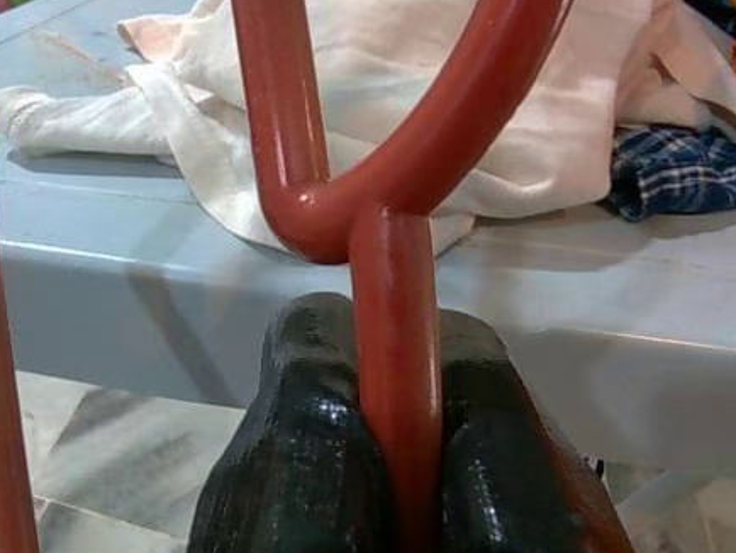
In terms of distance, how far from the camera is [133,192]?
0.195 meters

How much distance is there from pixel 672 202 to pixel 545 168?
0.046 m

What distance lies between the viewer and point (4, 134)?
21.9 centimetres

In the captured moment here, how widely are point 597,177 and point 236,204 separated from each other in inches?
3.86

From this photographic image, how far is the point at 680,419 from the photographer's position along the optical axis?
17.4 cm

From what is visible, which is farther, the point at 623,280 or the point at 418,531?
the point at 623,280

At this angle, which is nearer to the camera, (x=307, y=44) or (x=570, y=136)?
(x=307, y=44)

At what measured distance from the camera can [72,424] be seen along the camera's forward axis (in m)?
1.095

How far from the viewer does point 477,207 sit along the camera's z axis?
0.181 metres

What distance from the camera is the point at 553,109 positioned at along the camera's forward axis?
186 millimetres

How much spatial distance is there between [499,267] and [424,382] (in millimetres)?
117

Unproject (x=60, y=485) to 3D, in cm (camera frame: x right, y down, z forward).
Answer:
(-46.0, 31.3, 99.3)

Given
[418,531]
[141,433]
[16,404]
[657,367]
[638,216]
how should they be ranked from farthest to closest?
[141,433], [638,216], [657,367], [16,404], [418,531]

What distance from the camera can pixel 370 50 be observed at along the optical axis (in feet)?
0.624

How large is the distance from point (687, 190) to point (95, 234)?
0.166 m

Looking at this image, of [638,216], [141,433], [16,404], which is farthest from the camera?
[141,433]

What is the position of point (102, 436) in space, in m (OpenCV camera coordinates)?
(-0.428, 0.259, 1.080)

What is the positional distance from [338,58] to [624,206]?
94 mm

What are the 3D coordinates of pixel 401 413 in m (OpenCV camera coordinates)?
(0.003, 0.013, 0.063)

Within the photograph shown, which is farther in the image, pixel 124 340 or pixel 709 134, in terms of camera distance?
pixel 709 134

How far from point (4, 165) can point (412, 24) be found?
0.425 feet

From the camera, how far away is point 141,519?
3.144 feet

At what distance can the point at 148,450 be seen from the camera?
41.90 inches
